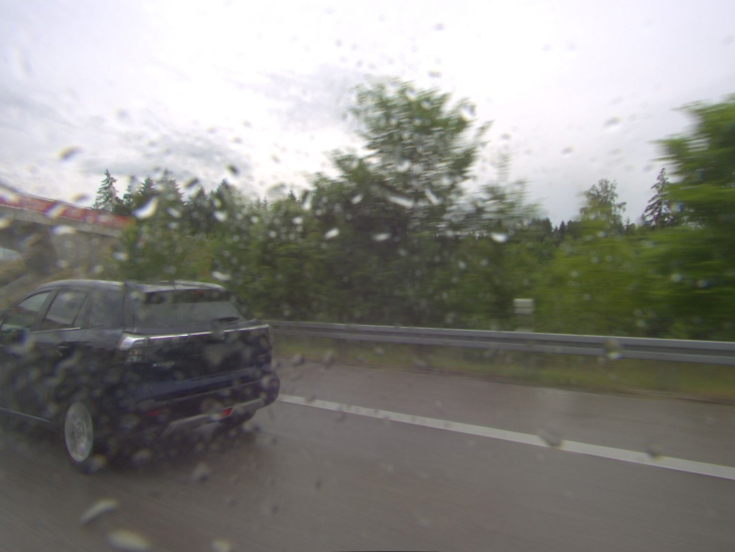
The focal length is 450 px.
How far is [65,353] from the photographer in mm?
3894

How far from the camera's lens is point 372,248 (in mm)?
12146

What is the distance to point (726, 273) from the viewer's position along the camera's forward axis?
8.13 metres

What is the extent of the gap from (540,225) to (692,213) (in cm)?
324

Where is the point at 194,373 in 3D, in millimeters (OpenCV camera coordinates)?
(-1134, 615, 3000)

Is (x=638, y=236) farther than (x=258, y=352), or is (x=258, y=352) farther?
(x=638, y=236)

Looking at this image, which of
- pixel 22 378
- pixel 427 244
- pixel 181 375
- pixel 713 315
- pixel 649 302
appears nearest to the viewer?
pixel 181 375

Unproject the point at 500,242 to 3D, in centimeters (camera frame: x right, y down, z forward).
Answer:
(354, -86, 1192)

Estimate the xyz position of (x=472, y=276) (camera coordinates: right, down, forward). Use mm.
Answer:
(3007, 19, 12766)

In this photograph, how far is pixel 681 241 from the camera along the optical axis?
8.93m

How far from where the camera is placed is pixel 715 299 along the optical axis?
9.04 meters

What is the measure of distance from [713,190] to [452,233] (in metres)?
5.56

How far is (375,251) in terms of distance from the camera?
39.8 ft

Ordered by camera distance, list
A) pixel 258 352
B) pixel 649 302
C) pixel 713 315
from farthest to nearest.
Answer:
pixel 649 302, pixel 713 315, pixel 258 352

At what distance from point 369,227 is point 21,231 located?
32907 millimetres

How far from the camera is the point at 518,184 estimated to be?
11.3 m

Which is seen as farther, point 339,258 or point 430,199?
point 339,258

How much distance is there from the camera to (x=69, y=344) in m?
4.07

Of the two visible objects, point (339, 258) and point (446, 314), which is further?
point (339, 258)

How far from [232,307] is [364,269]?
35.6 ft

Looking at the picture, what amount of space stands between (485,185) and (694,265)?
494 centimetres

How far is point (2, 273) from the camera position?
3873cm

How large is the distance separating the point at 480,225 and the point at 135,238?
1597 cm
